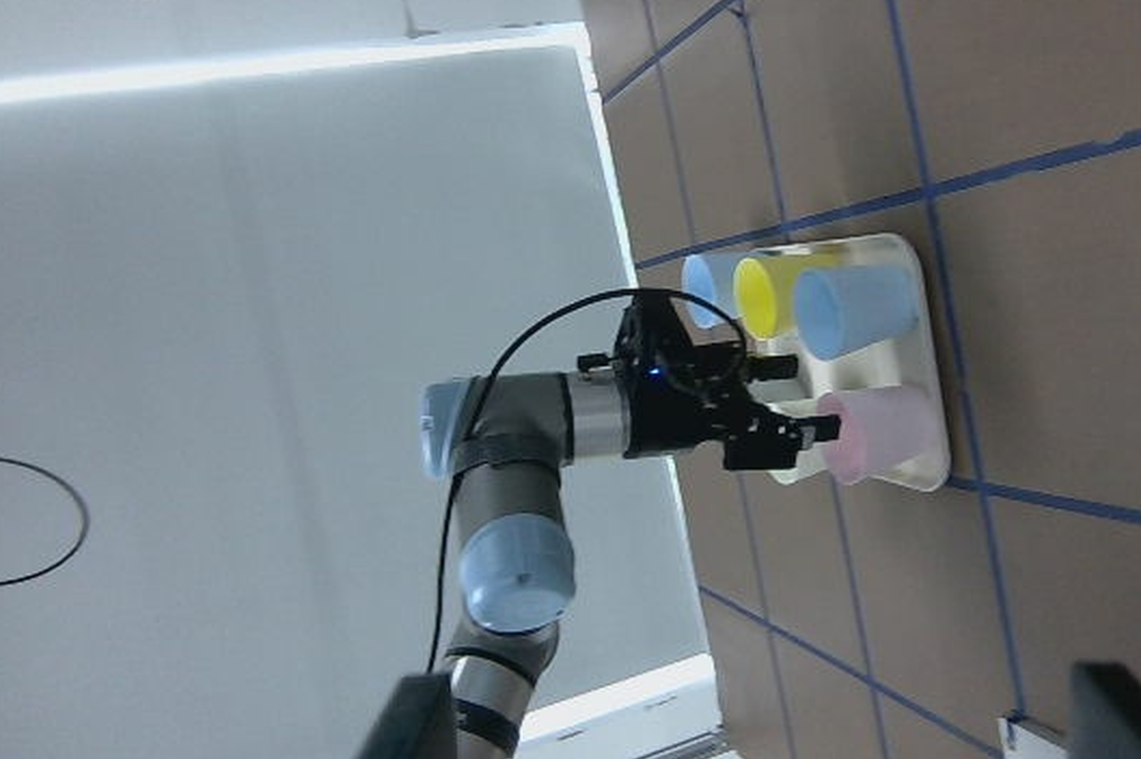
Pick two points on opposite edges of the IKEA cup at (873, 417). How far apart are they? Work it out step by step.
True span ≈ 6.9 cm
Edge pixels: (865, 389), (889, 469)
Span in the image = √((889 − 865)² + (469 − 389)²) = 84 px
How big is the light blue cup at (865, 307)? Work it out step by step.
True span ≈ 9.9 cm
Edge pixels: (795, 318), (915, 300)
Span in the image = √((915 − 795)² + (318 − 300)²) = 121 px
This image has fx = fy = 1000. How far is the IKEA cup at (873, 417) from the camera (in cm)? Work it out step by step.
Distance = focal length × true span ÷ span in the image = 1000 × 6.9 ÷ 84 = 82.1 cm
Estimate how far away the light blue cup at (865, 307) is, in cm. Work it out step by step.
Distance = focal length × true span ÷ span in the image = 1000 × 9.9 ÷ 121 = 81.8 cm
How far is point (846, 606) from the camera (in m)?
1.049
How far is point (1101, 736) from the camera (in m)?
0.134
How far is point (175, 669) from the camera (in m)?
1.986
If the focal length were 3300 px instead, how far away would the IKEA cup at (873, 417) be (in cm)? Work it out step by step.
Distance = focal length × true span ÷ span in the image = 3300 × 6.9 ÷ 84 = 271.1 cm
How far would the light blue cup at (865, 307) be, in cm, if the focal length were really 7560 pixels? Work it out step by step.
Distance = focal length × true span ÷ span in the image = 7560 × 9.9 ÷ 121 = 618.5 cm
